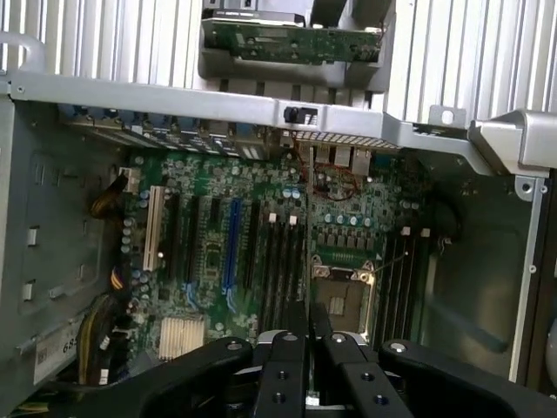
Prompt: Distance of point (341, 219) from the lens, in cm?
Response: 35.0

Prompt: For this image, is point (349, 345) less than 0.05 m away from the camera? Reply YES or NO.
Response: NO

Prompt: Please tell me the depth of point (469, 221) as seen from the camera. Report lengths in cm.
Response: 29.6

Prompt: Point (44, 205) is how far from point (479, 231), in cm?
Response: 33.6

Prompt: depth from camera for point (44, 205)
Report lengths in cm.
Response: 24.4

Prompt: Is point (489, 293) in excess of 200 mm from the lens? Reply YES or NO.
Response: YES

